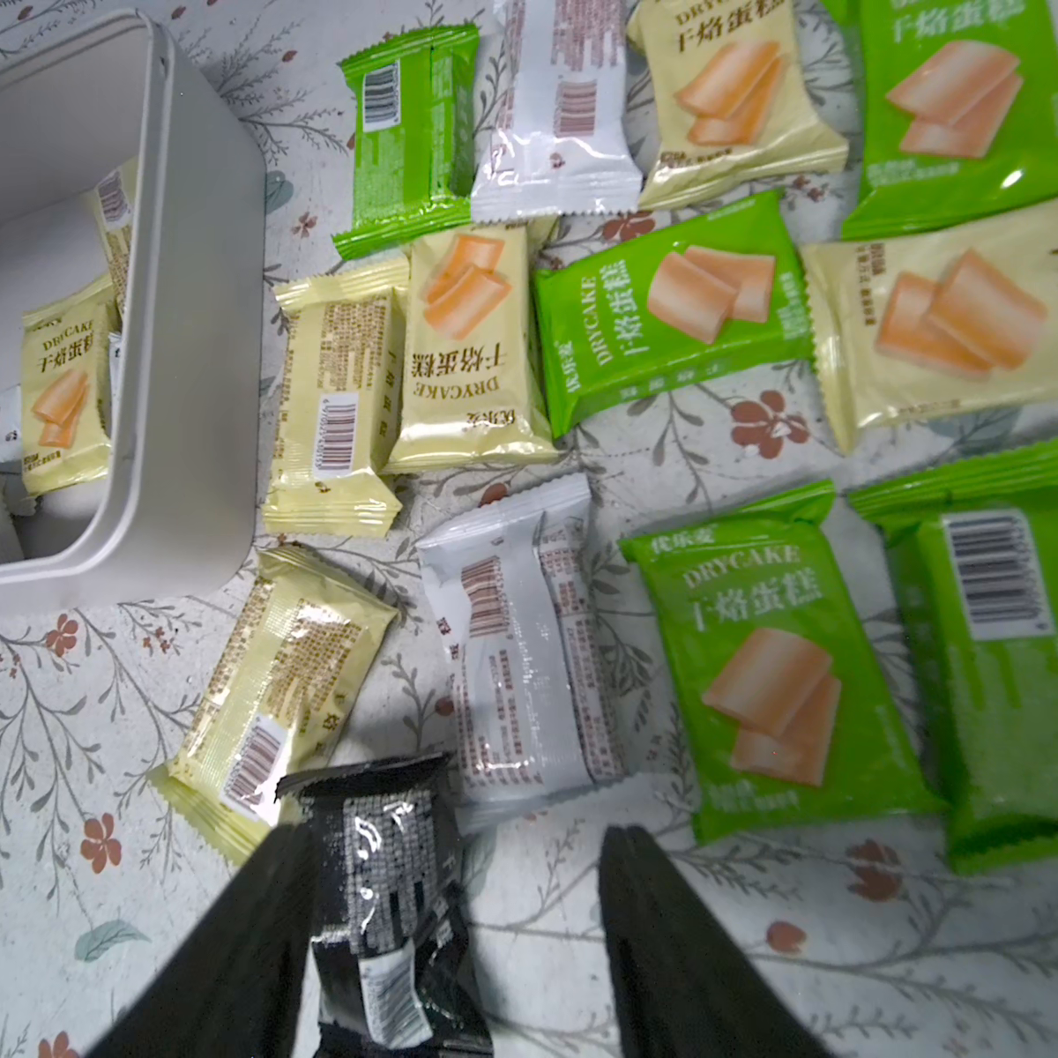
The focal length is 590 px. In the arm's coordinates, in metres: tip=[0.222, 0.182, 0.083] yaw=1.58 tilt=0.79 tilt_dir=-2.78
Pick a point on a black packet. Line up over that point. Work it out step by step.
Black packet: pixel (397, 979)
Where the gripper would land: (543, 797)
Error right in the image ~ -0.035 m
Error up in the image ~ -0.040 m
Image right, in the arm's axes = (cos(yaw), sin(yaw)) = (cos(1.58), sin(1.58)) = (-0.009, 1.000)
Image up, in the arm's axes = (-sin(yaw), cos(yaw)) = (-1.000, -0.009)
Move = error right * image right + error up * image up = -0.035 * (-0.009, 1.000) + (-0.040) * (-1.000, -0.009) = (0.040, -0.035) m
Goal = tip + move = (0.222, 0.182) + (0.040, -0.035) = (0.262, 0.147) m
Length of the move = sqrt(0.040**2 + (-0.035)**2) = 0.053 m
Lined up before the move (within 0.02 m)? 0.053 >= 0.02, so no
